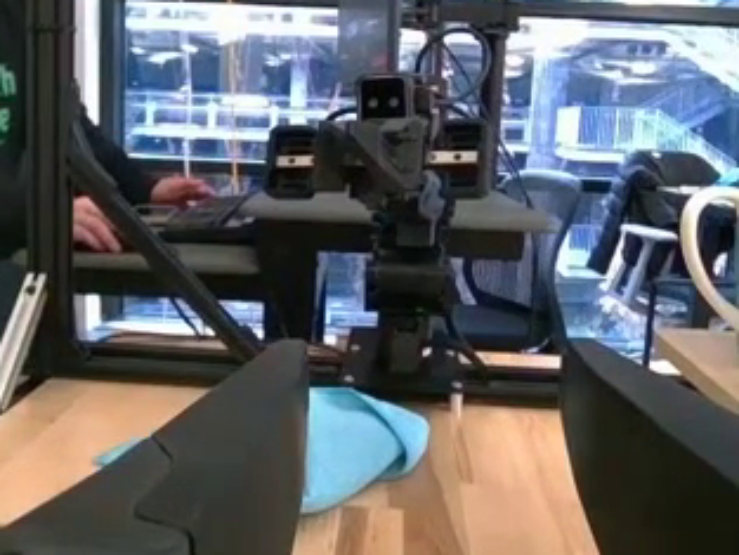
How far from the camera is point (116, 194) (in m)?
0.77

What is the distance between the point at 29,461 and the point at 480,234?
705 mm

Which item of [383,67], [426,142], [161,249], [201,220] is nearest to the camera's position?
[426,142]

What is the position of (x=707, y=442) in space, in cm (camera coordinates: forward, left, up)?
(7.3, -3.2, -1.6)

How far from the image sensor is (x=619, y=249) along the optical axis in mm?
3687

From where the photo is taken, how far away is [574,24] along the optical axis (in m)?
4.13

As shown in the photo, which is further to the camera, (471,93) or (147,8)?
(147,8)

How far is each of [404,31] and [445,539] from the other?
103.9cm

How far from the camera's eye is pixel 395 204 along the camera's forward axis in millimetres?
650

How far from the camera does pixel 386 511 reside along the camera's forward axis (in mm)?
567

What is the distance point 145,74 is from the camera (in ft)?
13.99

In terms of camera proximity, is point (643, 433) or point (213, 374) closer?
point (643, 433)

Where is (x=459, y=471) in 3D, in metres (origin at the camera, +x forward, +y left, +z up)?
(0.640, -0.074, -0.159)

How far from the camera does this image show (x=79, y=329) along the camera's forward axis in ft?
2.77

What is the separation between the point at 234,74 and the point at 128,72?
0.62 metres

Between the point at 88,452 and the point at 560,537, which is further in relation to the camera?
the point at 88,452

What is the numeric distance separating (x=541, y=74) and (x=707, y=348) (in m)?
3.98

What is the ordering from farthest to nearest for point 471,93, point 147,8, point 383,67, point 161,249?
1. point 147,8
2. point 471,93
3. point 383,67
4. point 161,249

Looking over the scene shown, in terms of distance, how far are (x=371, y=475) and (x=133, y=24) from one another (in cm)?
414.1

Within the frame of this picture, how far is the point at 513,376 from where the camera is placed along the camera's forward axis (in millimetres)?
848

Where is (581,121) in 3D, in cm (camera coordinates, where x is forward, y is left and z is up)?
(422.7, -118.9, 87.4)

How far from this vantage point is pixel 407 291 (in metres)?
0.76

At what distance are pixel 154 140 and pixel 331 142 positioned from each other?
13.073 ft
